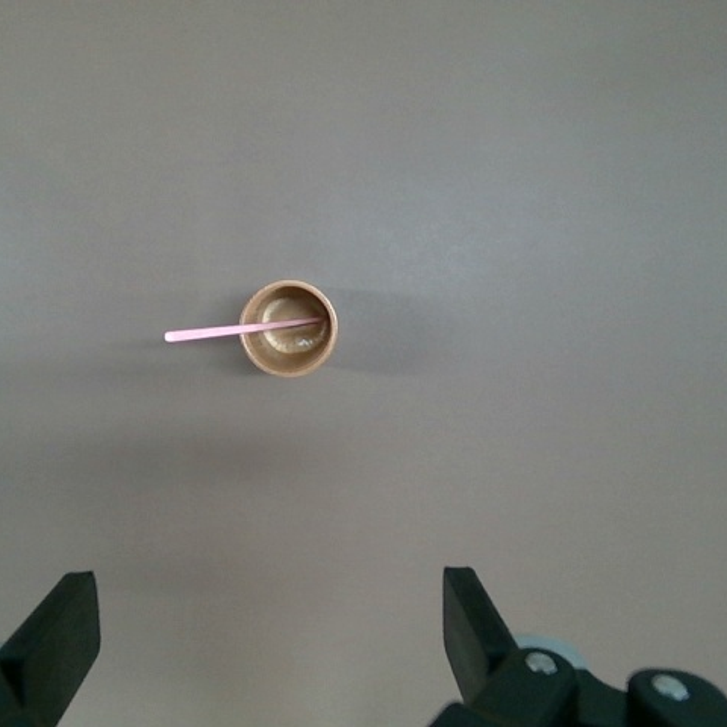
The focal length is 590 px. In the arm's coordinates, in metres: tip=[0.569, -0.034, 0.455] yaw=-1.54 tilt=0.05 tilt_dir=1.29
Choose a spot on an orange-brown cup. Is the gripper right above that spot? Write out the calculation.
Orange-brown cup: pixel (290, 327)
Where the gripper would land: (315, 378)
Offset right in the image ~ -0.025 m
Offset up in the image ~ 0.055 m
Image right, in the arm's axes = (cos(yaw), sin(yaw)) = (cos(-1.54), sin(-1.54)) = (0.031, -1.000)
Image up, in the arm's axes = (-sin(yaw), cos(yaw)) = (1.000, 0.031)
Move = offset right * image right + offset up * image up = -0.025 * (0.031, -1.000) + 0.055 * (1.000, 0.031) = (0.054, 0.027) m
Goal = tip + move = (0.569, -0.034) + (0.054, 0.027) = (0.623, -0.007) m
Distance to move = sqrt(0.054**2 + 0.027**2) = 0.060 m
Lined up (within 0.02 m)? 0.060 >= 0.02, so no
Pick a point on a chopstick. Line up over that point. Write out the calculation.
Chopstick: pixel (218, 330)
Where the gripper would land: (315, 378)
Offset right in the image ~ -0.090 m
Offset up in the image ~ 0.054 m
Image right, in the arm's axes = (cos(yaw), sin(yaw)) = (cos(-1.54), sin(-1.54)) = (0.031, -1.000)
Image up, in the arm's axes = (-sin(yaw), cos(yaw)) = (1.000, 0.031)
Move = offset right * image right + offset up * image up = -0.090 * (0.031, -1.000) + 0.054 * (1.000, 0.031) = (0.051, 0.092) m
Goal = tip + move = (0.569, -0.034) + (0.051, 0.092) = (0.620, 0.058) m
Distance to move = sqrt(0.051**2 + 0.092**2) = 0.105 m
Lined up already (within 0.02 m)? 0.105 >= 0.02, so no
